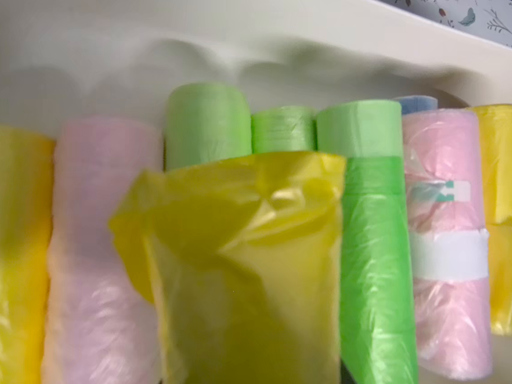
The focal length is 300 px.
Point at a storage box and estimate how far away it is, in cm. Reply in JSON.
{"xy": [27, 19], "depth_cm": 15.5}
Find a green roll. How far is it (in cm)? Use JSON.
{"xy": [208, 117], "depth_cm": 14.9}
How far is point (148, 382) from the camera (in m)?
0.135
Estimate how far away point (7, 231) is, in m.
0.123
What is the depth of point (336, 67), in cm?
22.0
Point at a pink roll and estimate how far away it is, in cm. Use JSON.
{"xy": [449, 235], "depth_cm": 15.7}
